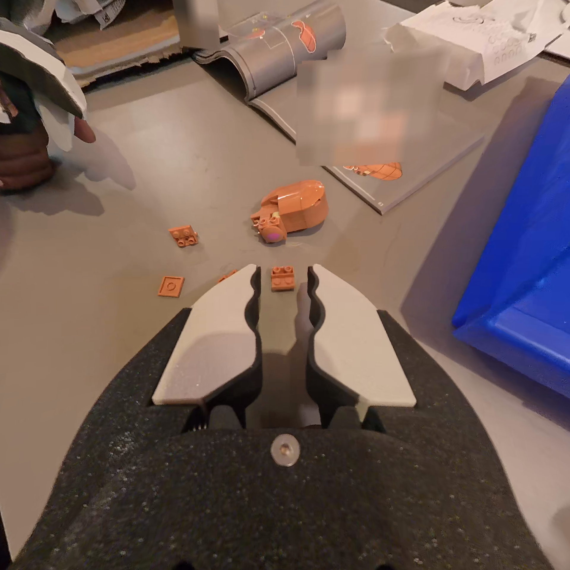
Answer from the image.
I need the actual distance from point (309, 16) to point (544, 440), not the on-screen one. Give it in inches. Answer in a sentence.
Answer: It's about 15.2 in.
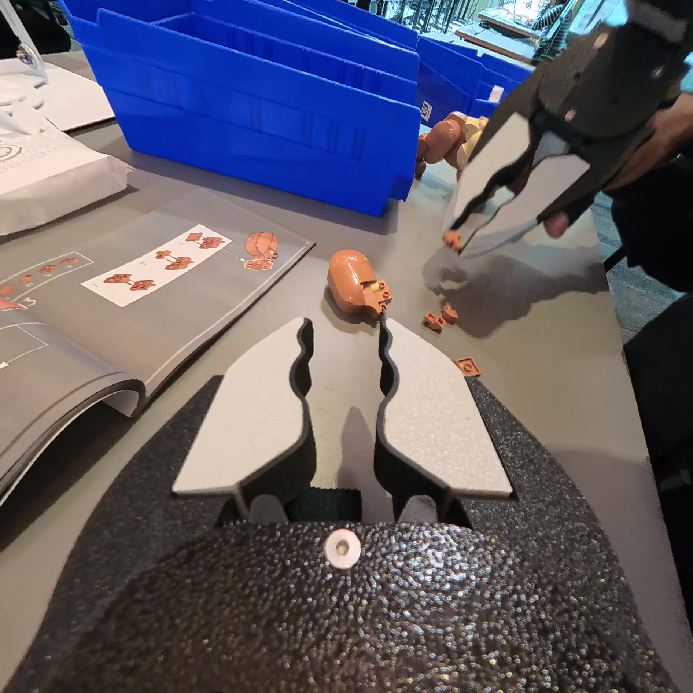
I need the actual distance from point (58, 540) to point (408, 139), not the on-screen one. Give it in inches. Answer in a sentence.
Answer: It's about 13.2 in.
